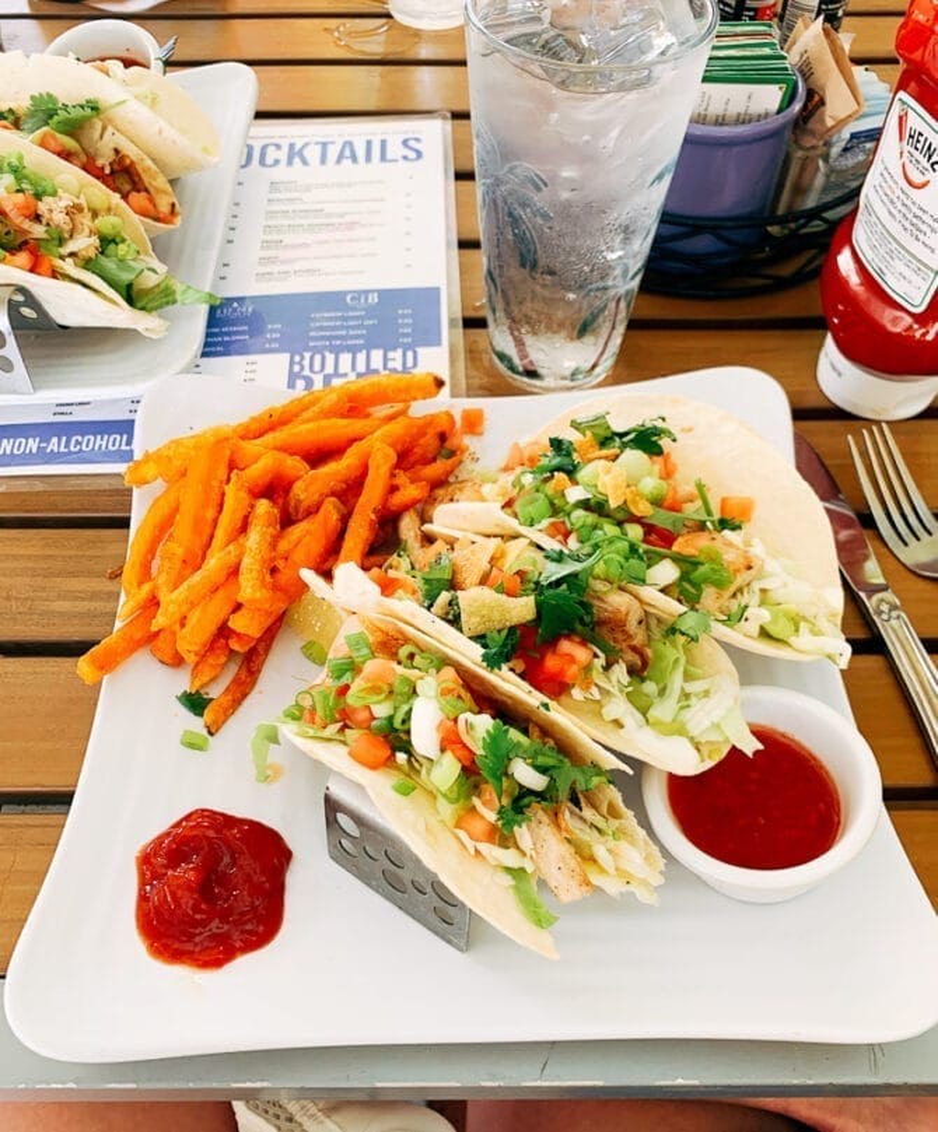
Quick sanity check: the blue plastic cup at 723,188 more than 10 inches out from the camera?

yep

The blue plastic cup at 723,188 from the black wire basket at 742,251, distance? [inches]

approximately 1.4 inches

The paper menu at 339,253 is how far from the camera? [inches]

approximately 28.8 inches

The pile of sweet potato fries at 268,522 is how far from the camera? [inches]

approximately 22.6 inches

Where along the depth axis is the black wire basket at 742,251, counting from the camera? [inches]

approximately 27.0 inches

Distance from camera to the point at 385,135 minus distance to the point at 682,799: what is it? [inches]

approximately 10.7 inches

